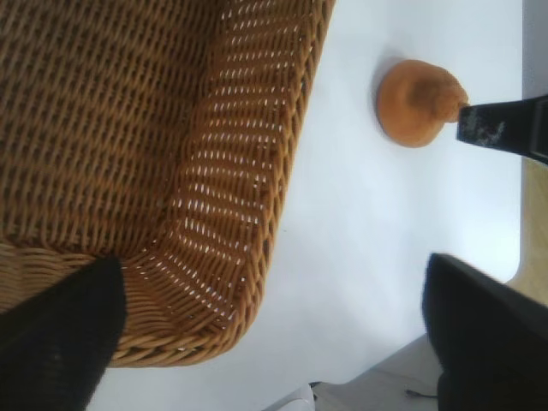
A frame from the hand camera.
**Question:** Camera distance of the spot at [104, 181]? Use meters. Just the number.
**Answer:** 0.269

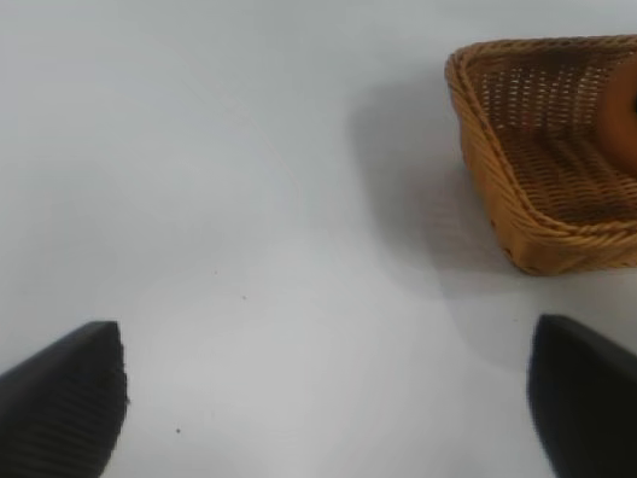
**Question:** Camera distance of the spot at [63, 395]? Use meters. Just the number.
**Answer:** 0.099

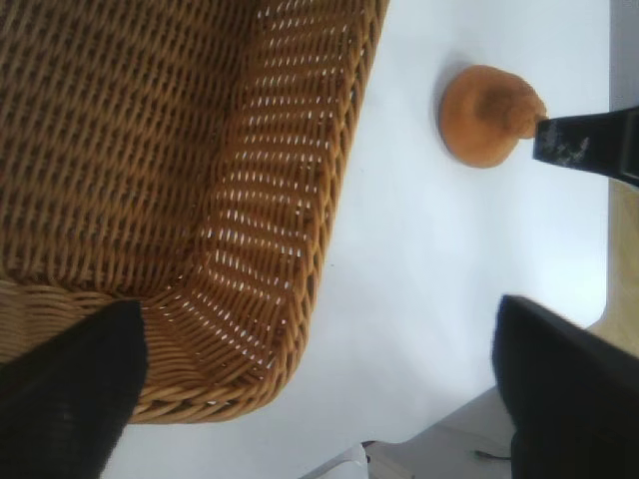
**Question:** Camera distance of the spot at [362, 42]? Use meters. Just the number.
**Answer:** 0.256

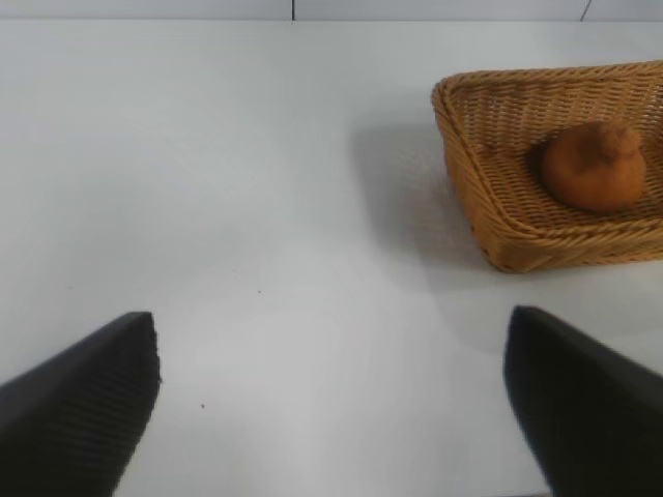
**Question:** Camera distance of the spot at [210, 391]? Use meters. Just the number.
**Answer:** 0.371

